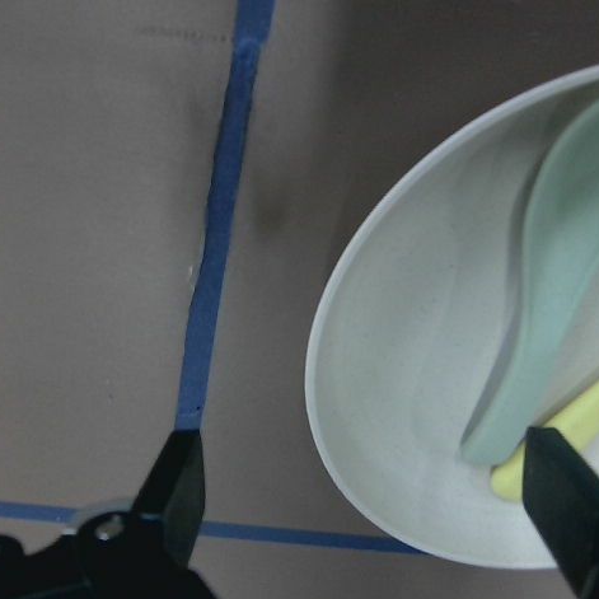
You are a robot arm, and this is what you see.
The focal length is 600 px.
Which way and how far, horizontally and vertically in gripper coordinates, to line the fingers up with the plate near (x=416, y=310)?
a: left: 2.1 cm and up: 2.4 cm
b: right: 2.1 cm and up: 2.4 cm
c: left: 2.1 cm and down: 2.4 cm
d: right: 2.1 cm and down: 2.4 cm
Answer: b
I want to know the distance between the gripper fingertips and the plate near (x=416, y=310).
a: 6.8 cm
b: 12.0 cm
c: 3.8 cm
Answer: a
